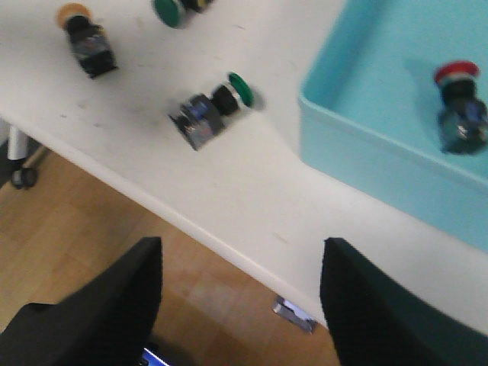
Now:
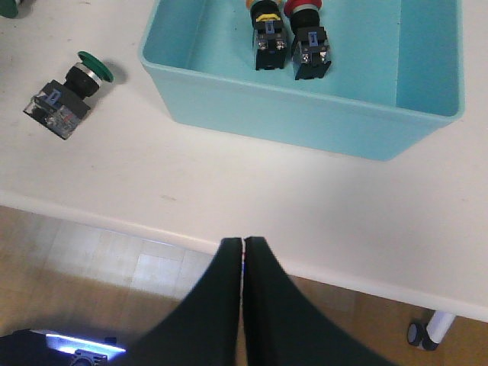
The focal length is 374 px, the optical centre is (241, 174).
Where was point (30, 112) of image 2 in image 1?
[174, 118]
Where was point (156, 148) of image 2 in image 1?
[277, 181]
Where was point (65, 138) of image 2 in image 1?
[197, 150]
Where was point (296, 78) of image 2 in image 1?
[442, 149]
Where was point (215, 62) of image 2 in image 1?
[355, 111]
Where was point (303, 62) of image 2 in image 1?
[460, 136]
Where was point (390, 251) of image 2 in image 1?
out of view
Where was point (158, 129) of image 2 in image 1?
[283, 162]
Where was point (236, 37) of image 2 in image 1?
[383, 90]
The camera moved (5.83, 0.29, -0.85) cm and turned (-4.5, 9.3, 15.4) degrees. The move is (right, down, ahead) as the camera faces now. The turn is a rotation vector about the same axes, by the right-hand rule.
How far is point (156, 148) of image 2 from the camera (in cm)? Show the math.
Same point in image 1: (277, 181)
Lens distortion: small
With the camera's turn undone = (277, 181) rotated by (4.5, -9.3, -15.4) degrees = (213, 150)
Parallax in x = 213 - 156 = 57 px
Pixels from centre = 213 - 241 = -28 px
Depth = (focal length * move right - pixels from centre * move ahead) / parallax = (374 * 5.83 - (-28) * (-0.85)) / 57 = (2180.42 - 23.8) / 57 = 2156.62 / 57 = 37.8 cm
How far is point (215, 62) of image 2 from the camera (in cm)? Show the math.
Same point in image 1: (355, 111)
Lens distortion: small
With the camera's turn undone = (355, 111) rotated by (4.5, -9.3, -15.4) degrees = (269, 63)
Parallax in x = 269 - 215 = 54 px
Pixels from centre = 269 - 241 = 28 px
Depth = (focal length * move right - pixels from centre * move ahead) / parallax = (374 * 5.83 - 28 * (-0.85)) / 54 = (2180.42 - (-23.8)) / 54 = 2204.22 / 54 = 40.8 cm
